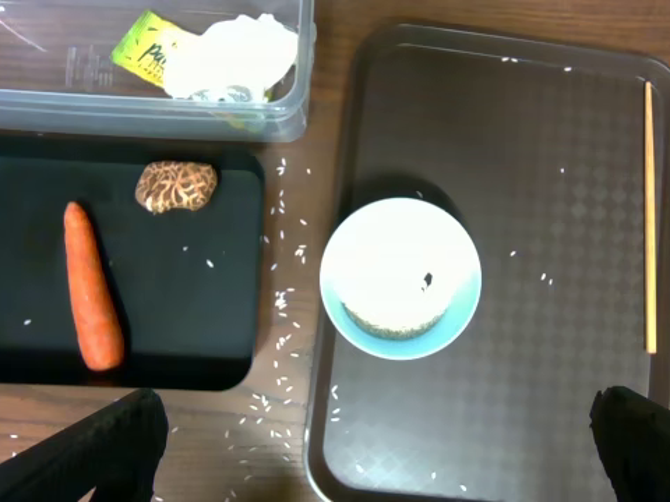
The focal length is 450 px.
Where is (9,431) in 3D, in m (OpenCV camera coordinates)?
(-0.261, 0.146, 0.390)

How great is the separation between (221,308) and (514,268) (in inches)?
9.78

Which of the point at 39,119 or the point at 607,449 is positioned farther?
the point at 39,119

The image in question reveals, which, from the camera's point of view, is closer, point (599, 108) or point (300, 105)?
point (300, 105)

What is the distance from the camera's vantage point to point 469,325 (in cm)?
37.3

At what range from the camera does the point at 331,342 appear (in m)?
0.378

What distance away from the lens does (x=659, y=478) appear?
2.83 inches

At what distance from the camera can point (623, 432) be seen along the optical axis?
80mm

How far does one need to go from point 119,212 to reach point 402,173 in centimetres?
23.9

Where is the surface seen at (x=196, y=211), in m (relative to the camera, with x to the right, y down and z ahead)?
(-0.115, -0.033, 0.393)

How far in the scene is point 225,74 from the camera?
37.1 cm

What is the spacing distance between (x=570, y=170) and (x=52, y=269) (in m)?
0.445

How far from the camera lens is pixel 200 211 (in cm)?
39.3

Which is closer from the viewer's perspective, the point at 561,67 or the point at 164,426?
the point at 164,426

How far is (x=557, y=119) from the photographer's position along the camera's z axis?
38.2 cm

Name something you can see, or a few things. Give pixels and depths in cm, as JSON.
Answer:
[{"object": "carrot", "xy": [92, 285], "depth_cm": 37.2}, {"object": "brown serving tray", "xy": [560, 155], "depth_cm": 37.9}, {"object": "crumpled tissue", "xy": [246, 55], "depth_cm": 37.6}, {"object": "yellow-green wrapper", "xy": [145, 46], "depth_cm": 39.1}]

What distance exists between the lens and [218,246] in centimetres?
39.0

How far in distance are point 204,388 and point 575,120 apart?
388mm
